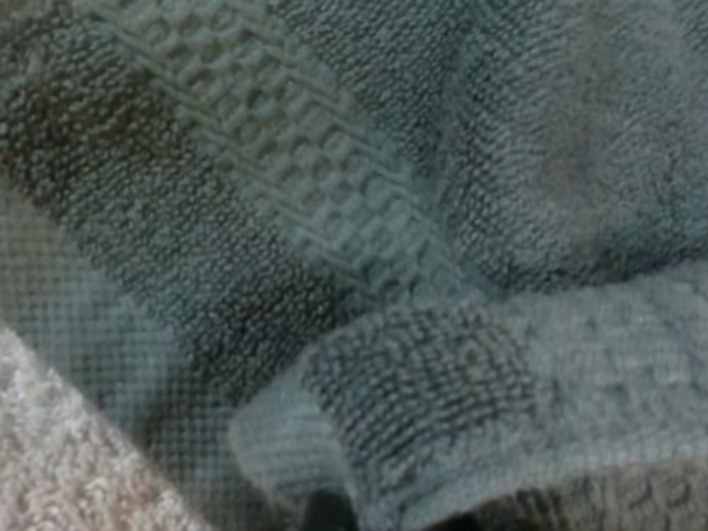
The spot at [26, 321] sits 12.3 centimeters from the camera.
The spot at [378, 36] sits 13.3 centimeters from the camera.
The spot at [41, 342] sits 12.3 centimeters from the camera.
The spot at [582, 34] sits 13.9 centimeters from the camera.
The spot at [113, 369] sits 12.3 centimeters from the camera.
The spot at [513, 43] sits 13.7 centimeters from the camera.
